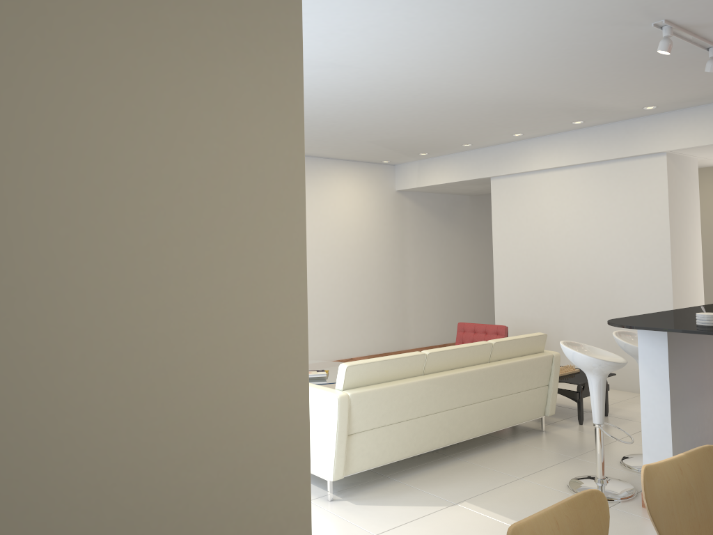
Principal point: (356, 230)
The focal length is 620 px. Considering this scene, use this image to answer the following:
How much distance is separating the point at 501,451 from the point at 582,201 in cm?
376

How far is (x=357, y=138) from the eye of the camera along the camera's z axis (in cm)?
798

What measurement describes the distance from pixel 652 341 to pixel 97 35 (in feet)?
12.0

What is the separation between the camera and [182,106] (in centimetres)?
187

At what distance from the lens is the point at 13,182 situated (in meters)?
1.58

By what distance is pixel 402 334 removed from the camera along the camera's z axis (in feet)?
33.7

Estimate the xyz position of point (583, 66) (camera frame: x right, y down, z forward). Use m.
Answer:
(1.88, -1.37, 5.12)

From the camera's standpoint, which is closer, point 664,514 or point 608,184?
point 664,514

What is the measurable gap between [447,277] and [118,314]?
9594 mm

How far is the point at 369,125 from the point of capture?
7198 mm

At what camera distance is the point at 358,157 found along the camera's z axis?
9.46 meters

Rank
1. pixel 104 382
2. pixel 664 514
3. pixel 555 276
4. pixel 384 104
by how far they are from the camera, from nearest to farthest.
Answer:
pixel 104 382
pixel 664 514
pixel 384 104
pixel 555 276

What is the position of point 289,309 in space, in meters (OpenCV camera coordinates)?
(-0.23, 0.26, 2.08)

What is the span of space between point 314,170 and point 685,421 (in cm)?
638

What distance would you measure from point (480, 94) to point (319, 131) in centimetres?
226

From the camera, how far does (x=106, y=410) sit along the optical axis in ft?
5.56

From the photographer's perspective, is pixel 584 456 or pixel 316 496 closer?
pixel 316 496

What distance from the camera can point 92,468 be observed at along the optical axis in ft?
5.46

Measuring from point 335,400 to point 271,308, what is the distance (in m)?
2.25

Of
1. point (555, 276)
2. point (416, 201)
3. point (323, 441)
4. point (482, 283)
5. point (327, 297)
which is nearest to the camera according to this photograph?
point (323, 441)

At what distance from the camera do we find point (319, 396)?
423 cm

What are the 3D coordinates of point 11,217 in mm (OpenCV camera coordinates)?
(-879, -34, 1571)

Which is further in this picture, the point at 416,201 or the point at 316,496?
the point at 416,201
